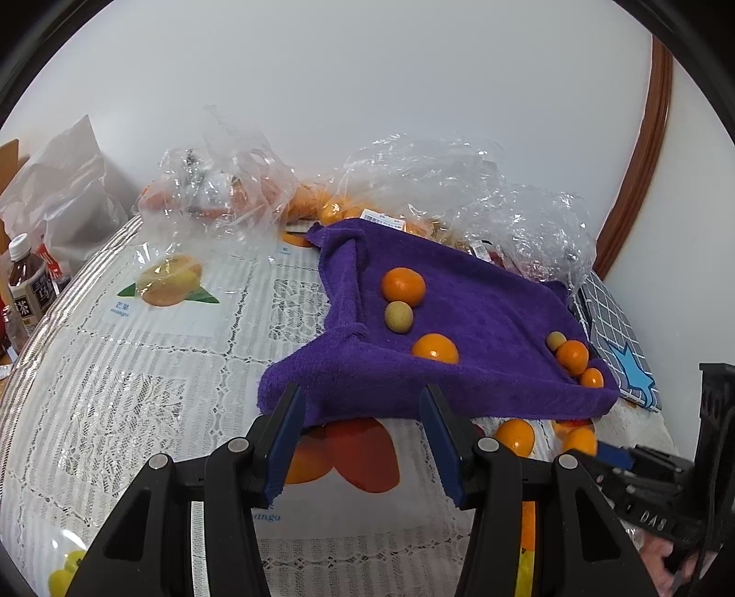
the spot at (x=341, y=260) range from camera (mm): 239
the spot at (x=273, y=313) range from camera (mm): 208
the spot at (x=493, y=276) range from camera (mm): 357
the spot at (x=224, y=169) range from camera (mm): 238
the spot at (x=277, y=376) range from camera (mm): 145
